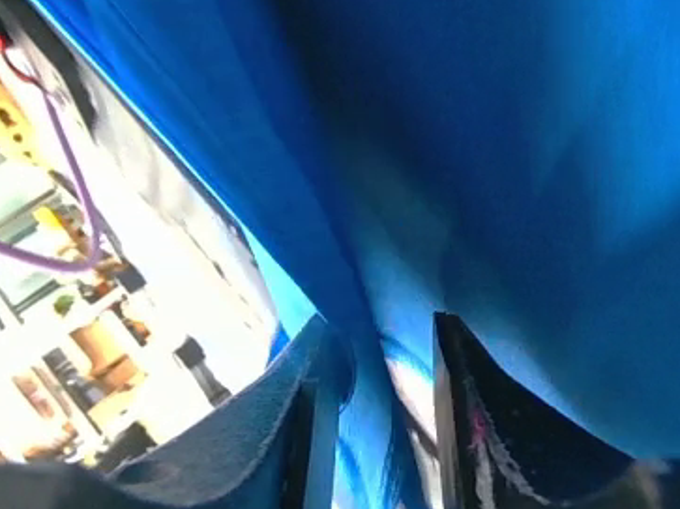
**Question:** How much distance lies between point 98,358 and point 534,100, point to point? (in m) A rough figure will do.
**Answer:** Estimated: 3.33 metres.

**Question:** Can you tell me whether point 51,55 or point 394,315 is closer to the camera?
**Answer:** That's point 394,315.

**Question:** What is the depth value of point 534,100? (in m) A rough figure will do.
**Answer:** Around 0.09 metres.

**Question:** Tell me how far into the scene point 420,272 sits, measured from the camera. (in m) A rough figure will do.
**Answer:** Depth: 0.16 metres.

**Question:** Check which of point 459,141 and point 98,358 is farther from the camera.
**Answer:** It's point 98,358.

